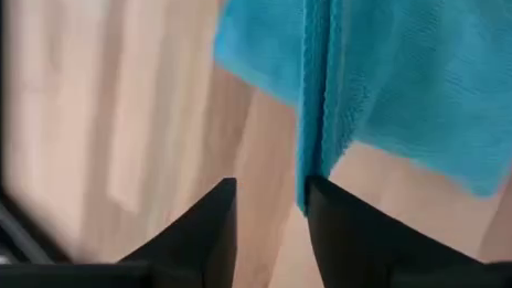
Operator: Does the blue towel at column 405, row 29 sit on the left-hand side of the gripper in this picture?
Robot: nope
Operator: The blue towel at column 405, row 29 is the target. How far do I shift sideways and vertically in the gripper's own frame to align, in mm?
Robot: Move the gripper 62 mm right and 44 mm up.
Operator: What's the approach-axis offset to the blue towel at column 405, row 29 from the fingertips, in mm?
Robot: 61 mm from the fingertips.
